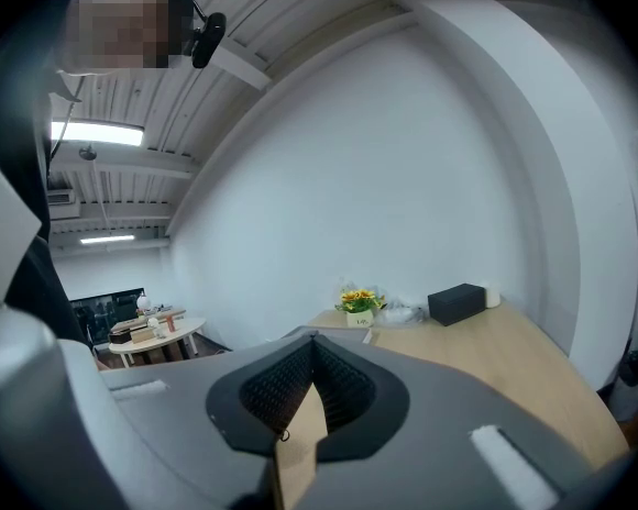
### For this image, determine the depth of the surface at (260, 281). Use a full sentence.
In this image, the depth of the surface at (260, 281) is roughly 137 cm.

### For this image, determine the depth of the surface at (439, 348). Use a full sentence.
In this image, the depth of the surface at (439, 348) is roughly 40 cm.

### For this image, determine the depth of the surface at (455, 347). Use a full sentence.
In this image, the depth of the surface at (455, 347) is roughly 37 cm.

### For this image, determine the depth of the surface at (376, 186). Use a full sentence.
In this image, the depth of the surface at (376, 186) is roughly 81 cm.

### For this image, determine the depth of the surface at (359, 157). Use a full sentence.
In this image, the depth of the surface at (359, 157) is roughly 84 cm.

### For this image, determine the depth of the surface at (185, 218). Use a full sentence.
In this image, the depth of the surface at (185, 218) is roughly 222 cm.

